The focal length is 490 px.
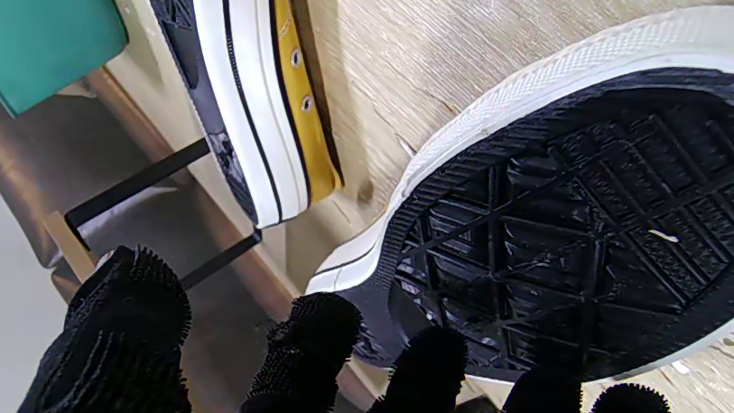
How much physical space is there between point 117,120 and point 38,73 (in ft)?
0.67

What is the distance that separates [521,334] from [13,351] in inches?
23.67

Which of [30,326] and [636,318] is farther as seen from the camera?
[30,326]

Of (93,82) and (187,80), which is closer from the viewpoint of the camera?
(187,80)

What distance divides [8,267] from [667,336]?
0.67 meters

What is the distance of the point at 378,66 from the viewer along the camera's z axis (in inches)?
8.66

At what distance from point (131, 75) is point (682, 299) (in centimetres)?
67.5

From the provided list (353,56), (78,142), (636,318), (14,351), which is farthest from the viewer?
(78,142)

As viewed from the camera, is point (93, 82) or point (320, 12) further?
point (93, 82)

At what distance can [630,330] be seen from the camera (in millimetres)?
112

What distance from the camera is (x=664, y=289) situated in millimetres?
101

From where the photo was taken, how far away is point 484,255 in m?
0.12

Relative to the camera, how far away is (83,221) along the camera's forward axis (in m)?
0.34

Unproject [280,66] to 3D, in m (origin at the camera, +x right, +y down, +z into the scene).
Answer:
(-0.041, -0.065, 0.233)

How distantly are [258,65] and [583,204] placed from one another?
169 millimetres

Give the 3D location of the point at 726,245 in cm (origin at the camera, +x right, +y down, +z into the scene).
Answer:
(6.2, 0.7, 9.0)

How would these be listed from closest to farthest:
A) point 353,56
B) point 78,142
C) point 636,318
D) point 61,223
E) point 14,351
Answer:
1. point 636,318
2. point 353,56
3. point 61,223
4. point 14,351
5. point 78,142

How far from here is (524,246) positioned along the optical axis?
0.11 metres

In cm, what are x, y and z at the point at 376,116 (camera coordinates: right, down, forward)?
(0.3, -4.2, 24.1)

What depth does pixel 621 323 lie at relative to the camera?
0.11 metres

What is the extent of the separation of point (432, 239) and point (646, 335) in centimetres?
5.1

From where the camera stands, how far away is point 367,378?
508mm

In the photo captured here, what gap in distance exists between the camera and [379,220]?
0.526 ft
